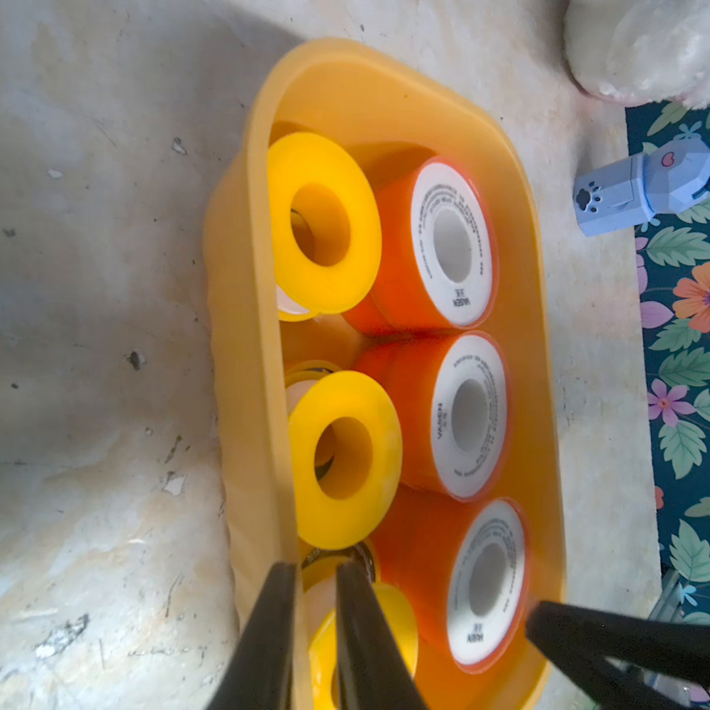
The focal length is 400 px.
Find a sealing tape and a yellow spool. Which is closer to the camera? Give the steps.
Sealing tape: pixel (436, 282), depth ≈ 16.7 cm
Yellow spool: pixel (322, 200), depth ≈ 14.4 cm
Compare the depths: 14.4 < 16.7
Closer: yellow spool
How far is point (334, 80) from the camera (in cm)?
12.7
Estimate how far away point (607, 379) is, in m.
0.432
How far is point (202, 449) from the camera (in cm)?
15.6
